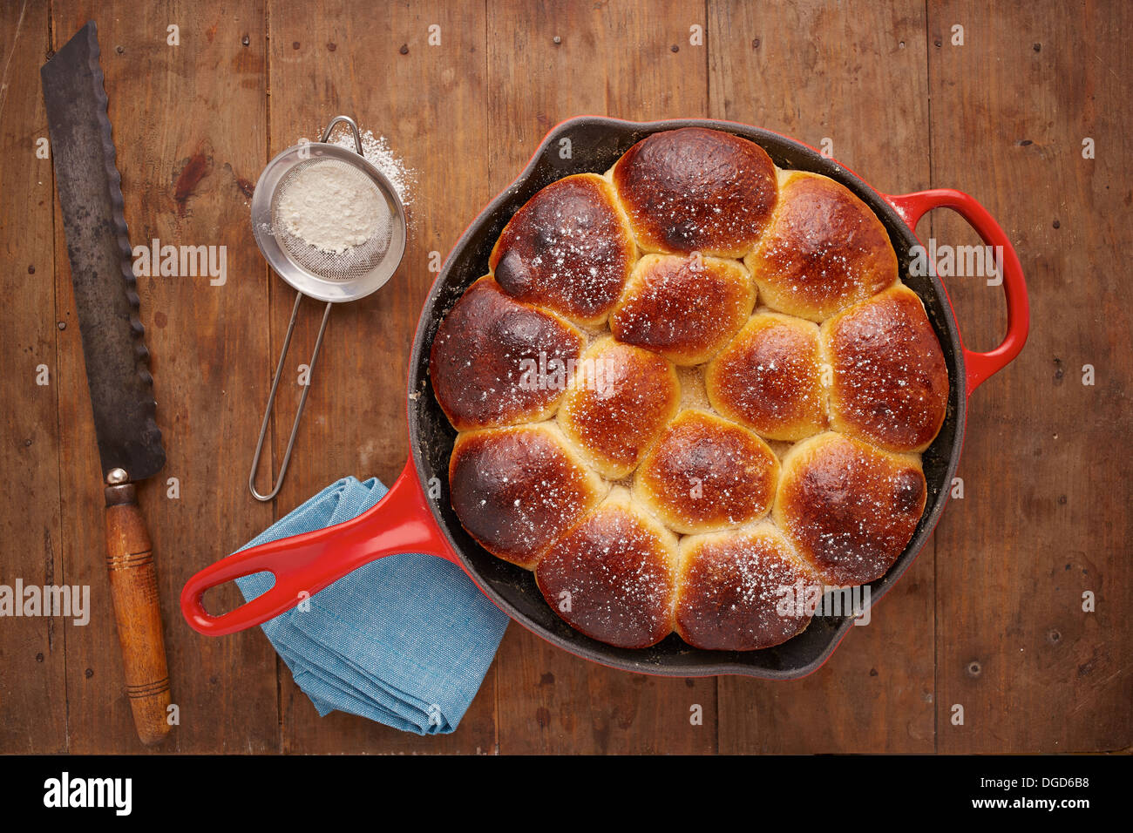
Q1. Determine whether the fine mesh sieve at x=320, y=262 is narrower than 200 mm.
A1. Yes

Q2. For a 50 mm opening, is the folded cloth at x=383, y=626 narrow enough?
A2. No

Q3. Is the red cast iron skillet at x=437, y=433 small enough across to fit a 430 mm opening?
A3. Yes

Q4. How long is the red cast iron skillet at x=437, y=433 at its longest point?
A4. 436 mm

